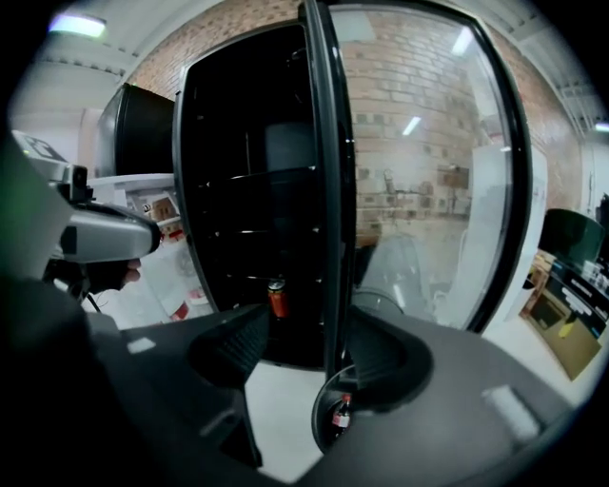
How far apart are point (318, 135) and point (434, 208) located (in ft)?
2.357

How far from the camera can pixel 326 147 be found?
151 millimetres

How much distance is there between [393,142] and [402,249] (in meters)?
0.466

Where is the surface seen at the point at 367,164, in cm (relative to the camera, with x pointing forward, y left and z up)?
(54.1, -26.7, 32.5)

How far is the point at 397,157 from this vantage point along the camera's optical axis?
1.666 ft

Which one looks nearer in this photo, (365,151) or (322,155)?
(322,155)

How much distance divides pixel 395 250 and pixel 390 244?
0.033 metres

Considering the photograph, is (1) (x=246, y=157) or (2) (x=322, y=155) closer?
(2) (x=322, y=155)

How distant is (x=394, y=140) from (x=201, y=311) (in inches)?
48.65

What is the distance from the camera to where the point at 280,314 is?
1.319 feet

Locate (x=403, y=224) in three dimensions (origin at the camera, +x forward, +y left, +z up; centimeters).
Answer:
(59.5, -46.5, 7.2)

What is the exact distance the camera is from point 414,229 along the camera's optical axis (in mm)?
591

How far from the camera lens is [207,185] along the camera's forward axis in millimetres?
339

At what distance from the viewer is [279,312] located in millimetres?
400

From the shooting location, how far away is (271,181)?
51.4 cm

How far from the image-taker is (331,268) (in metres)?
0.197

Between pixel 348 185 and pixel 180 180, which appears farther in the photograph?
pixel 180 180
